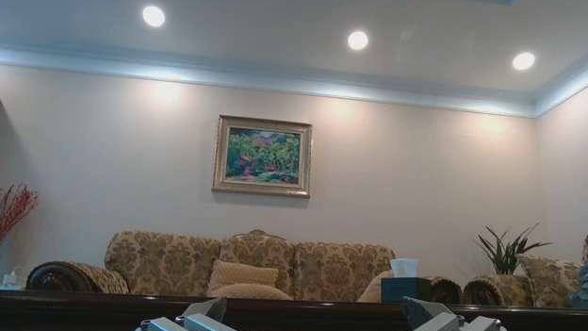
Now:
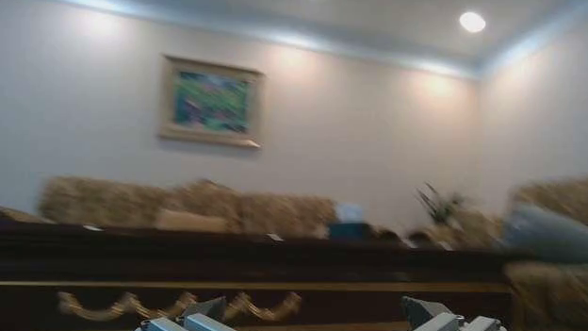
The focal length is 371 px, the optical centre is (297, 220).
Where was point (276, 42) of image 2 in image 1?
[324, 95]
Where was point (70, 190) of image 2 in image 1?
[132, 243]
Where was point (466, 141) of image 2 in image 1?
[527, 181]
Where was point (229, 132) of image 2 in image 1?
[280, 183]
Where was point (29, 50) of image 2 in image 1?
[105, 119]
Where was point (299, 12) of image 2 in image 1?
[344, 66]
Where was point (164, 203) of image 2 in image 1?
[218, 253]
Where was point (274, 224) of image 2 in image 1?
[325, 273]
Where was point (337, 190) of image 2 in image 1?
[390, 237]
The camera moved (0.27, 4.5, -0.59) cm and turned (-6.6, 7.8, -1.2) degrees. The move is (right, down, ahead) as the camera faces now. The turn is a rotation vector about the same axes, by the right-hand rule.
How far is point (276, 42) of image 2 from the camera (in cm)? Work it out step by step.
Same point in image 1: (324, 95)
Lens distortion: small
With the camera's turn undone = (324, 95) rotated by (6.6, -7.8, 1.2) degrees = (277, 45)
Parallax in y = 45 - 42 = 3 px, too small to triangulate
Depth ~ 313.6 cm
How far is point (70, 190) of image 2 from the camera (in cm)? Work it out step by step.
Same point in image 1: (132, 243)
Lens distortion: small
With the camera's turn undone = (132, 243) rotated by (6.6, -7.8, 1.2) degrees = (67, 196)
Parallax in y = 196 - 190 = 6 px, too small to triangulate
Depth ~ 231.7 cm
